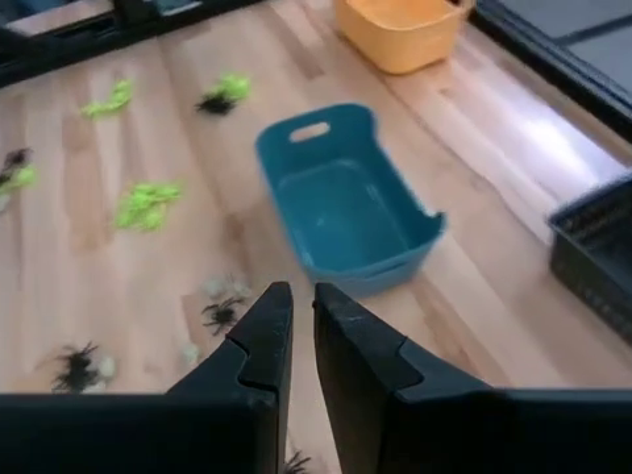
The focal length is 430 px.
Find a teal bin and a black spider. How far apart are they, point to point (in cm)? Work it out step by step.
Teal bin: at (365, 235), depth ≈ 34.6 cm
Black spider: at (224, 316), depth ≈ 32.5 cm
Offset across the image ≈ 12.7 cm
Depth offset = 34.6 − 32.5 = 2.1 cm
Distance = √(offset across the image² + depth offset²) = √(12.7² + 2.1²) = 12.9 cm
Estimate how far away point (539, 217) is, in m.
0.335
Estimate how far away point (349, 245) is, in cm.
34.2
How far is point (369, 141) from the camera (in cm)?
36.3
